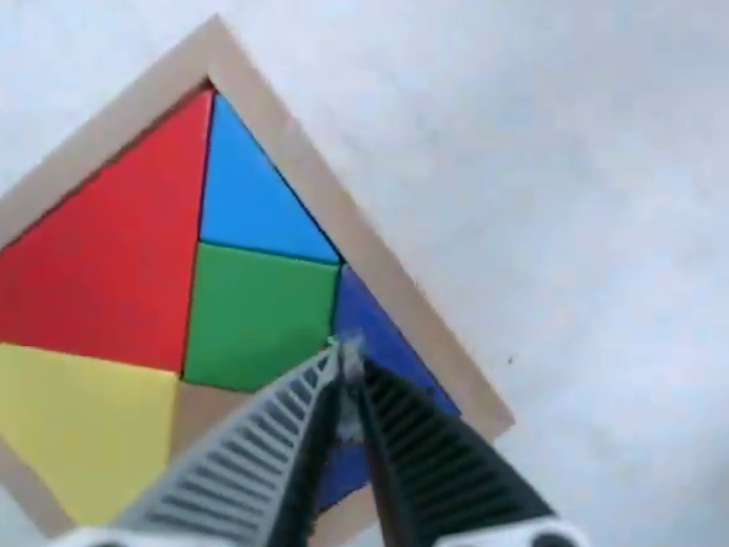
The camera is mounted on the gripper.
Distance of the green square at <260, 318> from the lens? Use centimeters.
About 13.3 cm from the camera.
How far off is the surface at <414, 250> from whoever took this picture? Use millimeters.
Somewhere near 138 mm.
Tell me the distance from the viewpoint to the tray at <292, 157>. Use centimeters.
Approximately 12.7 cm.
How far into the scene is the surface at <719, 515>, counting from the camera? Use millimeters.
Roughly 144 mm.
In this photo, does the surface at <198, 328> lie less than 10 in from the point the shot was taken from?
yes
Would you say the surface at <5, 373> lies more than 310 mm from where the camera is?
no
